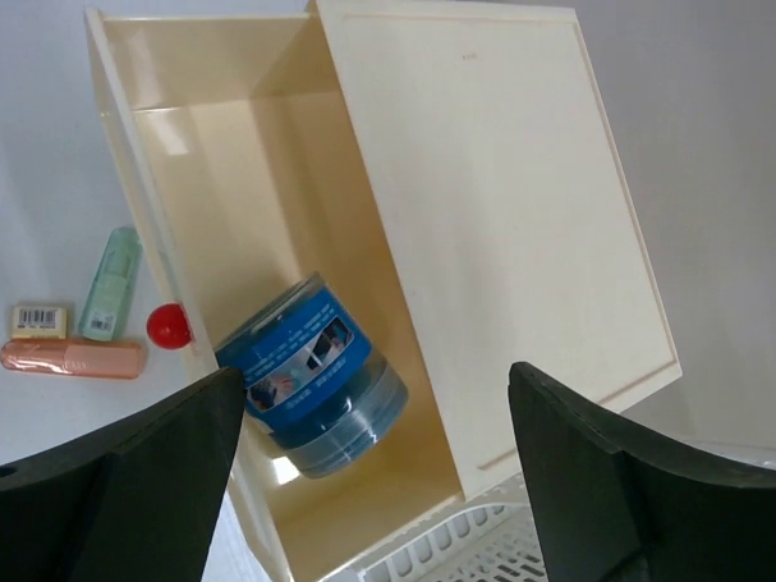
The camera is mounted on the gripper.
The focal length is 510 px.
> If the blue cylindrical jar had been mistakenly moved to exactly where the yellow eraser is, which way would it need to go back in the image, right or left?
right
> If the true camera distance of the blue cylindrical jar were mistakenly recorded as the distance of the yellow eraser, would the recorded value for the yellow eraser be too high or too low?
too low
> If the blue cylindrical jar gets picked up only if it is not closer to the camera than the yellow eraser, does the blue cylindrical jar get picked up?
no
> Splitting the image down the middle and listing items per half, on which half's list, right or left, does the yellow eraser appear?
left
